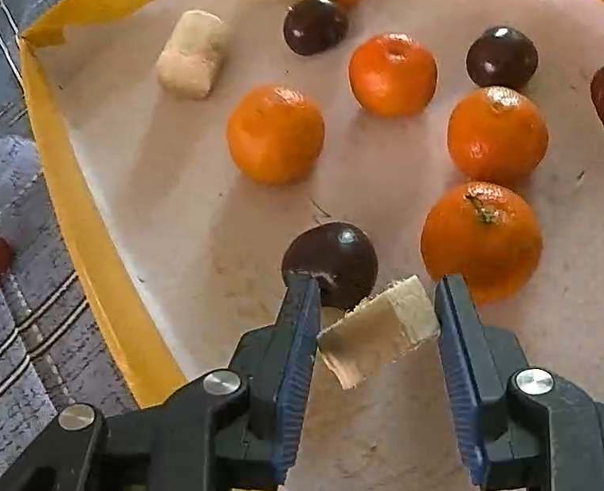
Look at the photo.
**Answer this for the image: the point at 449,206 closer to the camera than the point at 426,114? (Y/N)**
Y

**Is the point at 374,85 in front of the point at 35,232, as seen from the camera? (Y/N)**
Y

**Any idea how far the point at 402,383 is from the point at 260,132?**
Looks like 0.097 m.

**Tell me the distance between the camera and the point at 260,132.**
0.168 m or so.

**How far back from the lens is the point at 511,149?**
The depth is 0.148 m.

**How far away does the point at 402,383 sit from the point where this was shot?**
Roughly 0.149 m.

